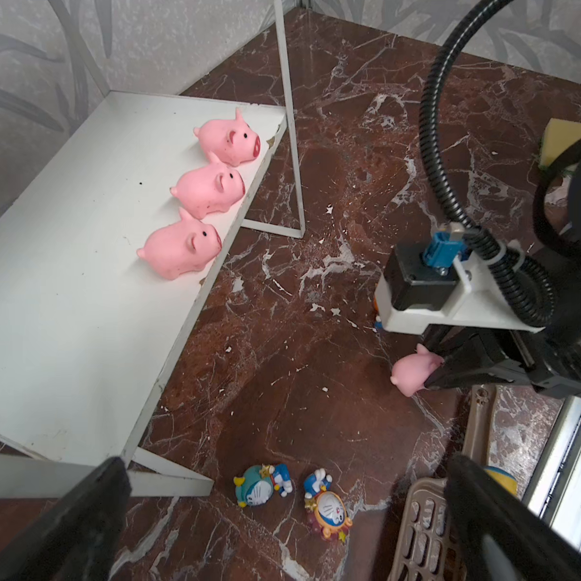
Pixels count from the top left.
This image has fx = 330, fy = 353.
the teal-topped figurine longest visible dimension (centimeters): 4.8
